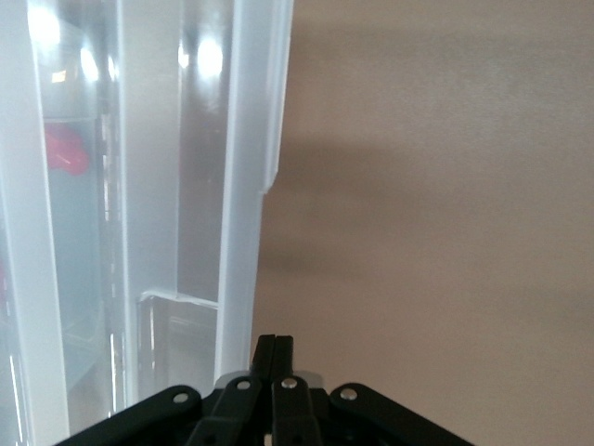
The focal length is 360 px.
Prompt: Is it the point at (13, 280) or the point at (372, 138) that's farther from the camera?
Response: point at (372, 138)

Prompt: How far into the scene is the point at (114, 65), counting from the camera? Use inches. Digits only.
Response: 10.8

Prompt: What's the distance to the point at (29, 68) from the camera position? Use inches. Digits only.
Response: 8.4

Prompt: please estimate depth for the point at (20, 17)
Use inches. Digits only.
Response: 8.0

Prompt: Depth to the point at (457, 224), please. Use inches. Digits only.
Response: 11.1

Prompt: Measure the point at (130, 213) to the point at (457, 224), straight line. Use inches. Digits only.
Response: 10.6

